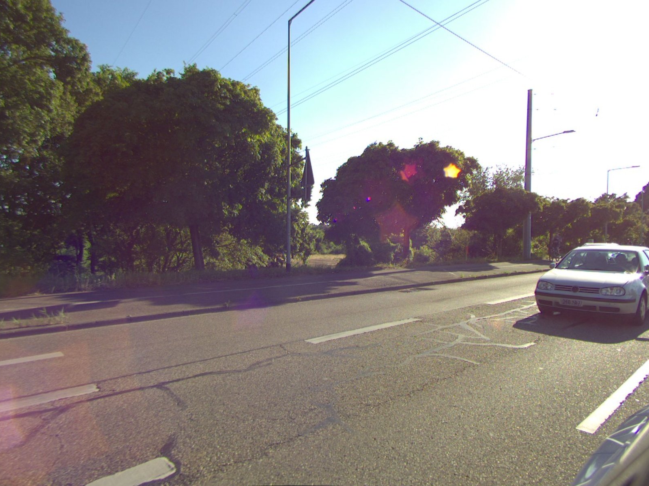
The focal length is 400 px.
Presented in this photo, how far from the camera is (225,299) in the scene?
8958 millimetres

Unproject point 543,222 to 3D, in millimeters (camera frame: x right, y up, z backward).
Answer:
(16463, 1502, -31614)

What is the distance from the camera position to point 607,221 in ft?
128

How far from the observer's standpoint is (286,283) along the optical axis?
38.3ft

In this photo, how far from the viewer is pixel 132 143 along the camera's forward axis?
10059 millimetres

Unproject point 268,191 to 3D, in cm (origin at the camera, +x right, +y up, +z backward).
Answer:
(-201, 178, -1437)

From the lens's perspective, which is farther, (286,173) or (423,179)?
(423,179)

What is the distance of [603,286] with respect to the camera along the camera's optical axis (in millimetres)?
7769

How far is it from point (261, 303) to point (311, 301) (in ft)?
4.32

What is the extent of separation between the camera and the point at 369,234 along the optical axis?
18.4 meters

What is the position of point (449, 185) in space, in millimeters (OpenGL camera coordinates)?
(6070, 2691, -20084)

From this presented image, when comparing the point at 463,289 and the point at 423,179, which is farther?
the point at 423,179

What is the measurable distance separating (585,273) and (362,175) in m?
9.73

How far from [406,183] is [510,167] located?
71.7 ft

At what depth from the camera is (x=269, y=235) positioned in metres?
14.8

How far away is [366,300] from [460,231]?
35498 millimetres

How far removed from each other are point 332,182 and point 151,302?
10992mm

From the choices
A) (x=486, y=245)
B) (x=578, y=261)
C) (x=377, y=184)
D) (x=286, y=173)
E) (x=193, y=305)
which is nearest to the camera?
(x=193, y=305)

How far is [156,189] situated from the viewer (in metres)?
10.9

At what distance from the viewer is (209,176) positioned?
37.9ft

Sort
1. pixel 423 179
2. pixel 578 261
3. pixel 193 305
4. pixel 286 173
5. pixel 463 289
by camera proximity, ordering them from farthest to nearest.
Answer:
pixel 423 179 > pixel 286 173 > pixel 463 289 > pixel 578 261 > pixel 193 305

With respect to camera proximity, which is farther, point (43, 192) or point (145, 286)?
point (43, 192)

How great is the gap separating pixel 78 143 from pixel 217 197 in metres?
4.01
